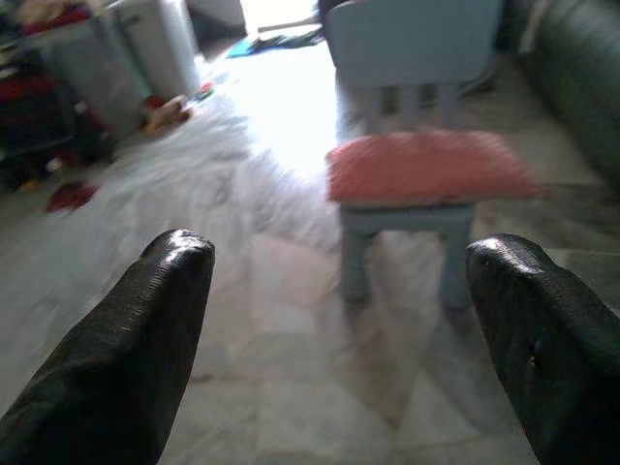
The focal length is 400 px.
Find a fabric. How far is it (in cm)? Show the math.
Position in the image: (436, 167)
Edges: (330, 172), (522, 164)
Size in the image = sqrt((522 - 330)^2 + (172 - 164)^2) = 192 px
Actual size: about 40.4 cm
Depth = focal length * actual size / size in the image = 400 * 40.4 / 192 = 84.2 cm
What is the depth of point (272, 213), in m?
1.389
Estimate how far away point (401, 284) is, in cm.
106.1
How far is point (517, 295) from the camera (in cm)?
7.8
